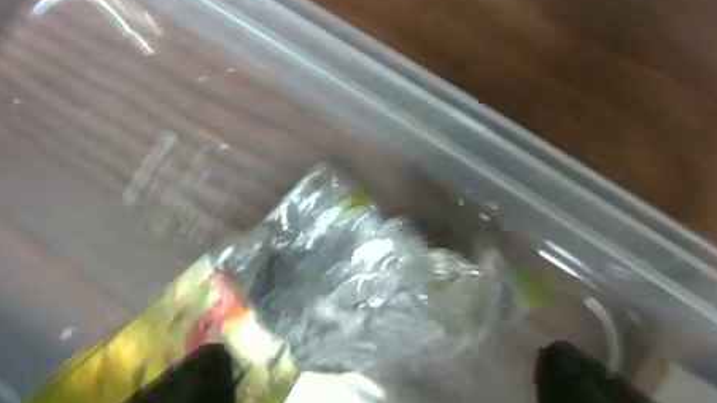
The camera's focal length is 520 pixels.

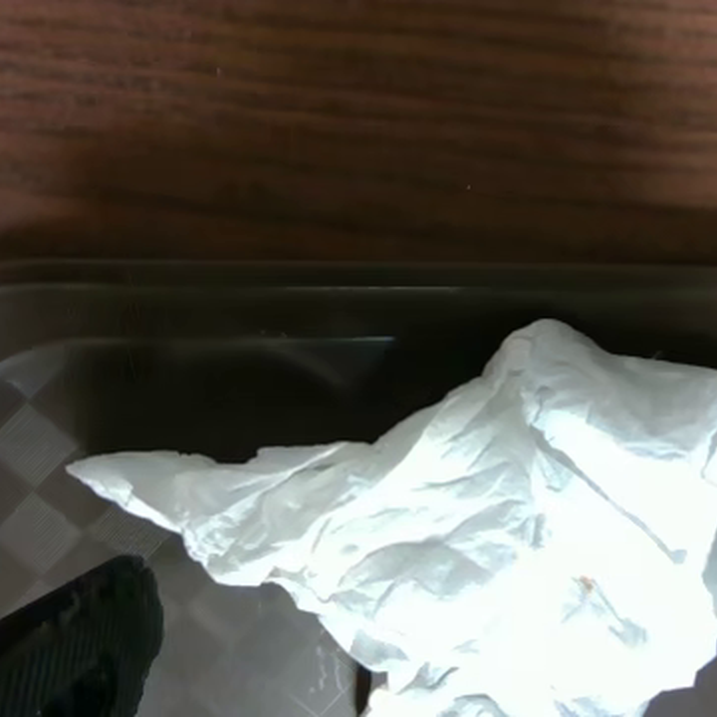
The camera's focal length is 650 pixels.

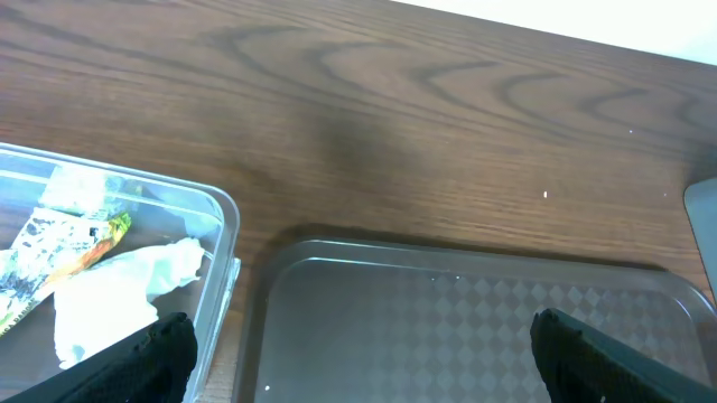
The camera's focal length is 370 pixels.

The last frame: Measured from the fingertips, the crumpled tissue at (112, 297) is 208mm away.
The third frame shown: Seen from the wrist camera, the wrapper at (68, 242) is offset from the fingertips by 177mm left.
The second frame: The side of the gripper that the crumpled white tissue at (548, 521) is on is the right.
